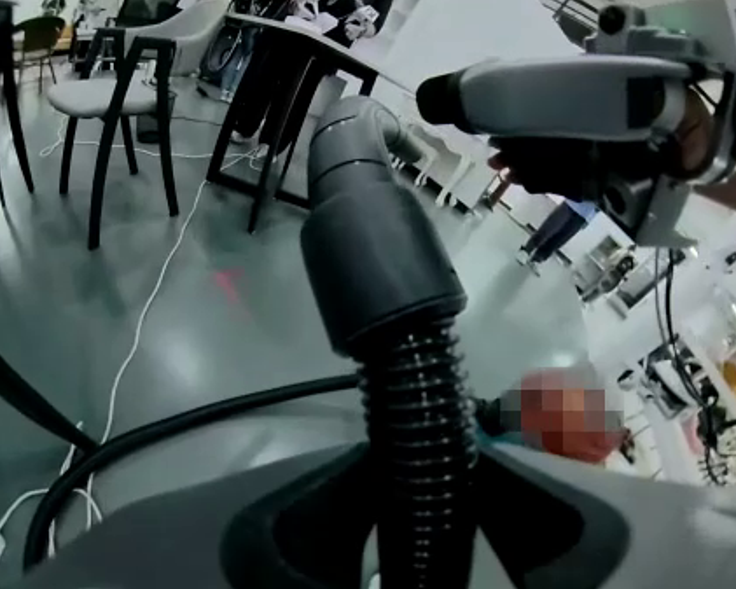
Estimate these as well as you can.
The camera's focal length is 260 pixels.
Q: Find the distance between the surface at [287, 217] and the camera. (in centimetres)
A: 129.2 centimeters
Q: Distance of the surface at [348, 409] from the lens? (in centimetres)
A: 73.4 centimeters
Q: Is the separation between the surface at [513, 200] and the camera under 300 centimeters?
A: no
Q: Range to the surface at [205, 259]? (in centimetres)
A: 90.0 centimeters
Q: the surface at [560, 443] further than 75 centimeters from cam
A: no
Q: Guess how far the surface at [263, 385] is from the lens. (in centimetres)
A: 68.5 centimeters
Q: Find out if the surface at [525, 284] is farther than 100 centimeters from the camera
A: yes
